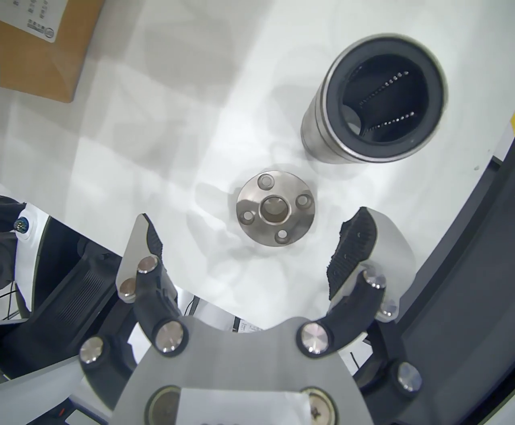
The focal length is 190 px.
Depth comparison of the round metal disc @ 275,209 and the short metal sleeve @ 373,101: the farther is the round metal disc.
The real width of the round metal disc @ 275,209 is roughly 6.2 cm.
